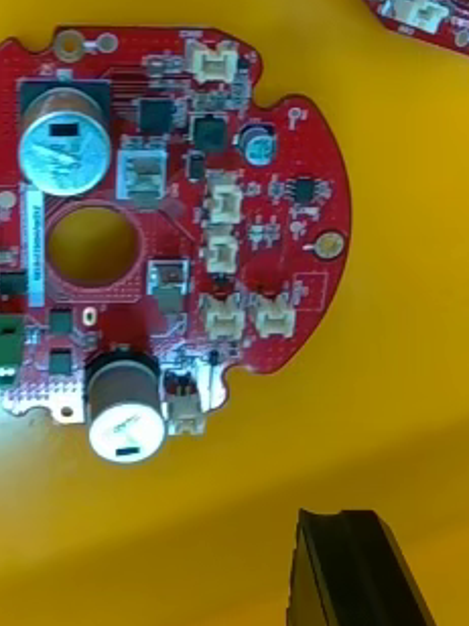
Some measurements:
point 82,399 z distance from camera (centimeters) ... 18.2
point 100,116 z distance from camera (centimeters) ... 13.8
point 112,68 z distance from camera (centimeters) ... 14.3
